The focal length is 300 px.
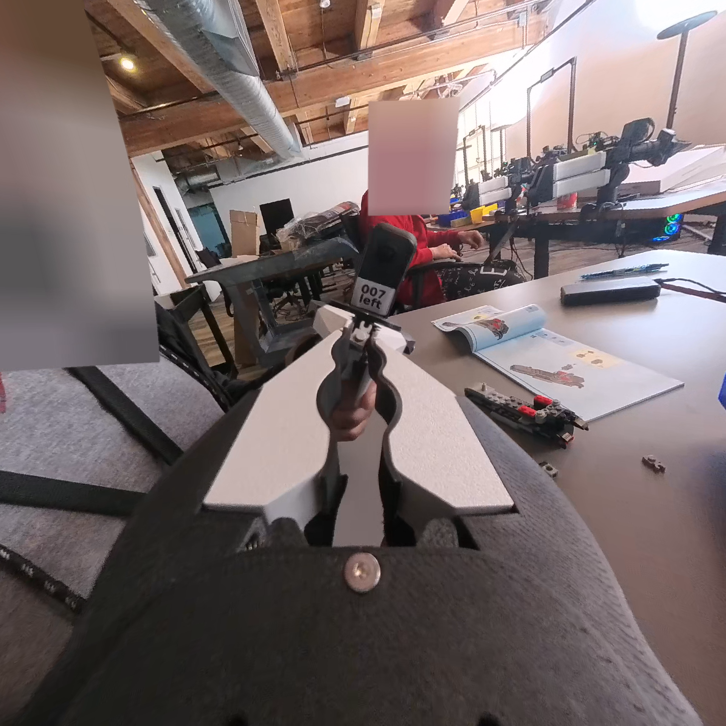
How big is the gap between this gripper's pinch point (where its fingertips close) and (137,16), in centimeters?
462.2

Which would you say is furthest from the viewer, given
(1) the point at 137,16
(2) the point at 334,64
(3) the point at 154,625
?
(2) the point at 334,64

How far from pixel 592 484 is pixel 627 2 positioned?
19.961 feet

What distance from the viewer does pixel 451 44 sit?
4.80 metres

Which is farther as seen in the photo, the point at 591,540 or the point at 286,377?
the point at 286,377

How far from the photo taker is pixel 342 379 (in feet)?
0.75

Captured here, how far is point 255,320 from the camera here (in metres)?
2.86

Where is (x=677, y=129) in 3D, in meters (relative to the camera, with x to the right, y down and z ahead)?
(3.444, -2.559, 3.333)

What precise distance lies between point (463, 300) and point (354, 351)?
1.960 ft

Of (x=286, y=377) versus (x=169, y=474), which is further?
(x=286, y=377)

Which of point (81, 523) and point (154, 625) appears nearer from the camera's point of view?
point (154, 625)

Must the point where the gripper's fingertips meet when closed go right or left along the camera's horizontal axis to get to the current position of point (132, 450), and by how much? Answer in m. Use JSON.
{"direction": "left", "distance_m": 0.156}

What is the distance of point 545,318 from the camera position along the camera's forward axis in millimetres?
477

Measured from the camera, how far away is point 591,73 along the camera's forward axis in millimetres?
4082

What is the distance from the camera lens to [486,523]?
0.204ft

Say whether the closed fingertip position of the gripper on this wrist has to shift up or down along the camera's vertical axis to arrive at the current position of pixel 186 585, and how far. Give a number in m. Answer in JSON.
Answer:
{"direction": "down", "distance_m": 0.050}

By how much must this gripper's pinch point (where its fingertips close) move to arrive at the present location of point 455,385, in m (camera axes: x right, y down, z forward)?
(0.126, 0.045, 0.260)

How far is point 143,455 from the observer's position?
211 mm

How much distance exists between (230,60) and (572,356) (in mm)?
3728

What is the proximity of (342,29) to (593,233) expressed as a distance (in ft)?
18.00

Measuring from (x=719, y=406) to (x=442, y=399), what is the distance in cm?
36.4

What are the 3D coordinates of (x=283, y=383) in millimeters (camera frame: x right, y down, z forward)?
(-26, 7, 98)

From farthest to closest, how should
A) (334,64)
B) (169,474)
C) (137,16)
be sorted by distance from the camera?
(334,64) → (137,16) → (169,474)

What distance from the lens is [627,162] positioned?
1113 mm

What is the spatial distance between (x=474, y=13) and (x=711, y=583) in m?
7.19

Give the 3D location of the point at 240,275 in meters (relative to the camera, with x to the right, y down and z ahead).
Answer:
(-0.758, -0.543, 1.882)

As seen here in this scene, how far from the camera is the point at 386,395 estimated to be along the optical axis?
10.3 centimetres
